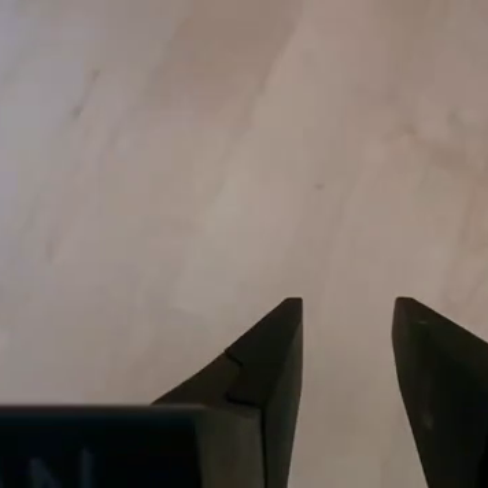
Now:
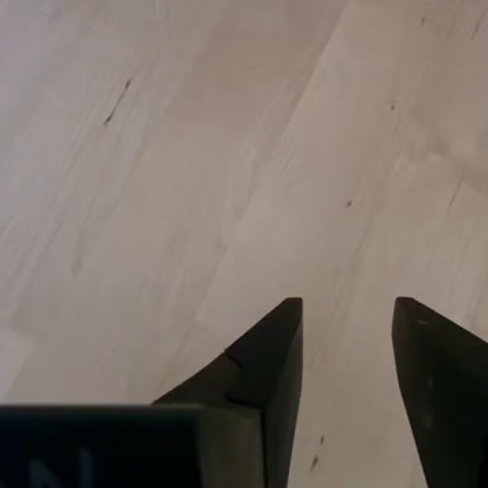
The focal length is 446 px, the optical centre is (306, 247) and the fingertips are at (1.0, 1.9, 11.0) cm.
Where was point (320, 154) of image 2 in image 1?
[289, 138]
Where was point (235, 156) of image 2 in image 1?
[204, 143]
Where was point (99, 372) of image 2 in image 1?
[71, 365]
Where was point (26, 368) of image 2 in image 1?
out of view
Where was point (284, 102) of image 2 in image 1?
[253, 86]
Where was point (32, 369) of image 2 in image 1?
[2, 362]
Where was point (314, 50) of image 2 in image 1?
[283, 35]
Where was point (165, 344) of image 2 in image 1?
[138, 337]
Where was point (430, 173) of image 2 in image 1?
[400, 154]
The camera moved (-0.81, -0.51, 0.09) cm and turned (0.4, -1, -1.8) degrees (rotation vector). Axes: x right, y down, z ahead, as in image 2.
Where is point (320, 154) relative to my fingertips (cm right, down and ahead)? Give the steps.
Same point in image 1: (289, 138)
Lens distortion: small
With the camera's turn undone = (289, 138) rotated by (-0.4, 1, 1.8) degrees = (300, 141)
Parallax in x = 300 − 320 = -20 px
Pixels from centre = 300 − 306 = -6 px
Depth = (focal length × move right − pixels from centre × move ahead) ÷ parallax = (446 × (-0.81) − (-6) × 0.09) ÷ (-20) = (-361.26 − (-0.54)) ÷ (-20) = -360.72 ÷ (-20) = 18.0 cm
Right of the camera = (x − centre x) × depth ÷ focal length = (320 − 306) × 18.0 ÷ 446 = 0.6 cm
Down from the camera = (y − centre y) × depth ÷ focal length = (154 − 247) × 18.0 ÷ 446 = -3.8 cm
Offset = (right, down, depth) − fingertips = (0.6, -3.8, 18.0) − (1.0, 1.9, 11.0) = (-0.4, -5.7, 7.0) cm
Between the fingers? no
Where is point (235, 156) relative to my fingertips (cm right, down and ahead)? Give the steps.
Same point in image 1: (204, 143)
Lens distortion: small
With the camera's turn undone = (204, 143) rotated by (-0.4, 1, 1.8) degrees = (216, 144)
Parallax in x = 216 − 235 = -19 px
Pixels from centre = 216 − 306 = -90 px
Depth = (focal length × move right − pixels from centre × move ahead) ÷ parallax = (446 × (-0.81) − (-90) × 0.09) ÷ (-19) = (-361.26 − (-8.1)) ÷ (-19) = -353.16 ÷ (-19) = 18.6 cm
Right of the camera = (x − centre x) × depth ÷ focal length = (235 − 306) × 18.6 ÷ 446 = -3.0 cm
Down from the camera = (y − centre y) × depth ÷ focal length = (156 − 247) × 18.6 ÷ 446 = -3.8 cm
Offset = (right, down, depth) − fingertips = (-3.0, -3.8, 18.6) − (1.0, 1.9, 11.0) = (-4.0, -5.7, 7.6) cm
Between the fingers? no
